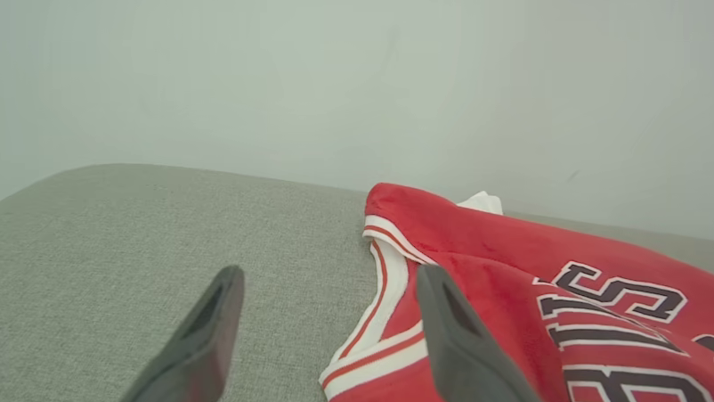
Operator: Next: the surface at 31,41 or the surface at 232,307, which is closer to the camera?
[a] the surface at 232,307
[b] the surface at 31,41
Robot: a
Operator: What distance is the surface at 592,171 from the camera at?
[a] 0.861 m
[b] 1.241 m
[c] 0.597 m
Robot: c
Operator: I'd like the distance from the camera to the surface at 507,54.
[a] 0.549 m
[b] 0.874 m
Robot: a
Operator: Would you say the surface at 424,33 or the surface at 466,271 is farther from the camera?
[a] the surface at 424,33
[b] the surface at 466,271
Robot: a
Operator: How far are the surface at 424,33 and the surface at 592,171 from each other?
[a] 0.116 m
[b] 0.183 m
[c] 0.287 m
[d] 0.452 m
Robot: c
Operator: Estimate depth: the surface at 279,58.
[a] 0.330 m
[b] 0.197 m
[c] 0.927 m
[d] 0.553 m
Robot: d
